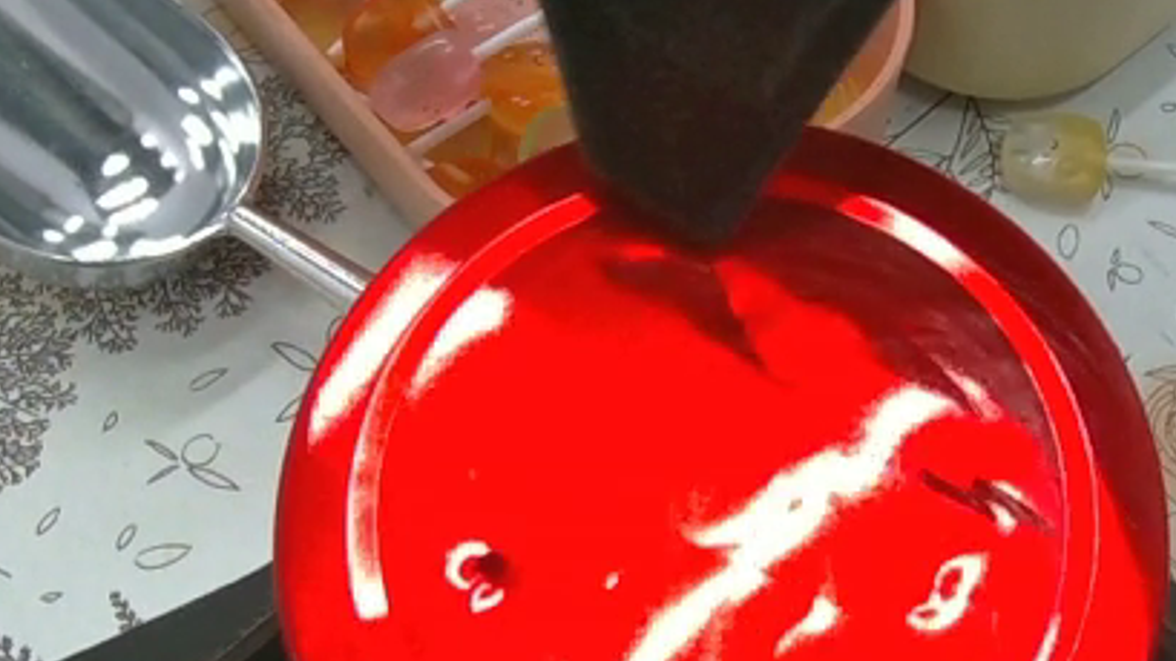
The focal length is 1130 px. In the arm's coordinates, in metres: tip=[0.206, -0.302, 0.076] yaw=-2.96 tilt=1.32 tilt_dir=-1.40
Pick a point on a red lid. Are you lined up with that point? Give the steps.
Red lid: at (720, 584)
Going straight down, the gripper lands at: (723, 523)
Offset right in the picture ≈ -0.003 m
Offset up in the picture ≈ -0.028 m
Picture right, in the arm's axes = (cos(yaw), sin(yaw)) = (cos(-2.96), sin(-2.96)) = (-0.984, -0.181)
Picture up, in the arm's axes = (-sin(yaw), cos(yaw)) = (0.181, -0.984)
Move = offset right × picture right + offset up × picture up = -0.003 × (-0.984, -0.181) + (-0.028) × (0.181, -0.984) = (-0.002, 0.028) m
Target = tip + move = (0.206, -0.302) + (-0.002, 0.028) = (0.204, -0.274) m
Length of the move = √((-0.002)² + 0.028²) = 0.028 m
Lined up (within 0.02 m)? 0.028 ≥ 0.02, so no
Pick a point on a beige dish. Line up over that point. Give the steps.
Beige dish: at (996, 33)
Going straight down, the gripper lands at: (723, 523)
Offset right in the picture ≈ 0.054 m
Offset up in the picture ≈ 0.111 m
Picture right, in the arm's axes = (cos(yaw), sin(yaw)) = (cos(-2.96), sin(-2.96)) = (-0.984, -0.181)
Picture up, in the arm's axes = (-sin(yaw), cos(yaw)) = (0.181, -0.984)
Move = offset right × picture right + offset up × picture up = 0.054 × (-0.984, -0.181) + 0.111 × (0.181, -0.984) = (-0.033, -0.119) m
Target = tip + move = (0.206, -0.302) + (-0.033, -0.119) = (0.173, -0.421) m
Length of the move = √((-0.033)² + (-0.119)²) = 0.123 m
Lined up already (within 0.02 m)? 0.123 ≥ 0.02, so no
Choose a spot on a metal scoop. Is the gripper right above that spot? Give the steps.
Metal scoop: at (38, 90)
Going straight down, the gripper lands at: (723, 523)
Offset right in the picture ≈ -0.130 m
Offset up in the picture ≈ 0.093 m
Picture right, in the arm's axes = (cos(yaw), sin(yaw)) = (cos(-2.96), sin(-2.96)) = (-0.984, -0.181)
Picture up, in the arm's axes = (-sin(yaw), cos(yaw)) = (0.181, -0.984)
Move = offset right × picture right + offset up × picture up = -0.130 × (-0.984, -0.181) + 0.093 × (0.181, -0.984) = (0.145, -0.068) m
Target = tip + move = (0.206, -0.302) + (0.145, -0.068) = (0.351, -0.370) m
Length of the move = √(0.145² + (-0.068)²) = 0.160 m
Lined up (within 0.02 m)? 0.160 ≥ 0.02, so no
